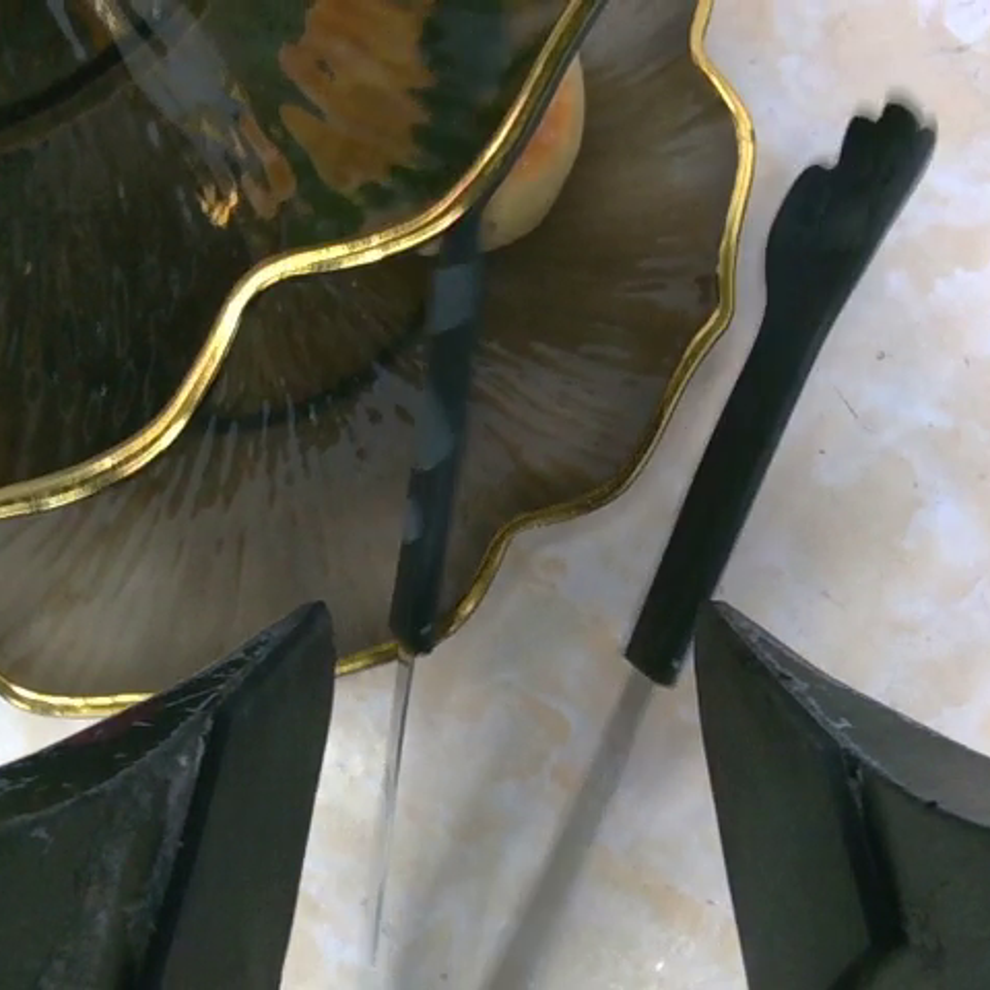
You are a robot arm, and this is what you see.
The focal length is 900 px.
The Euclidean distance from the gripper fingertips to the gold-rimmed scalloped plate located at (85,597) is 10.2 centimeters.
